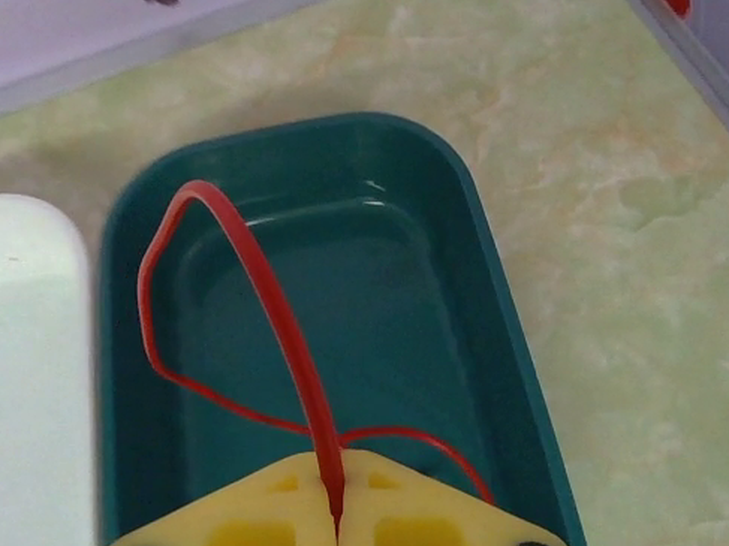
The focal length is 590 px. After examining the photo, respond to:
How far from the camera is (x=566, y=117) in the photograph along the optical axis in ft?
1.11

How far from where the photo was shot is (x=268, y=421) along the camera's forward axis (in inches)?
10.79

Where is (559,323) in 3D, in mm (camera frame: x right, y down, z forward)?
(96, 25, 296)

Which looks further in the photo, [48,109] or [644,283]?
[48,109]

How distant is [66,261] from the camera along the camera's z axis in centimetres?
29.2

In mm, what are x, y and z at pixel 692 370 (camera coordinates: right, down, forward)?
(155, 46, 286)

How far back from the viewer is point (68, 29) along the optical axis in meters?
0.36

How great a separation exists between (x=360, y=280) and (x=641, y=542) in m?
0.17

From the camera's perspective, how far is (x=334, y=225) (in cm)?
31.1

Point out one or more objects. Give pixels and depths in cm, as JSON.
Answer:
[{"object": "teal tray", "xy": [419, 344], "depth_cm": 28.8}]

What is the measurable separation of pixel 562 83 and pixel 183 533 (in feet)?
1.12

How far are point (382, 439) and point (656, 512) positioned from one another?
0.402 ft

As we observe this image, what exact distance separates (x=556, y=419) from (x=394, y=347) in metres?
0.08

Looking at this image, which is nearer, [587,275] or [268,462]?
[268,462]

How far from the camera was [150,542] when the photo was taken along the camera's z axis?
0.07 metres

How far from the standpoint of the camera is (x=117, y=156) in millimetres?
338

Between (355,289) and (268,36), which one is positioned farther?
(268,36)

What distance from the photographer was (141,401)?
24.4 centimetres
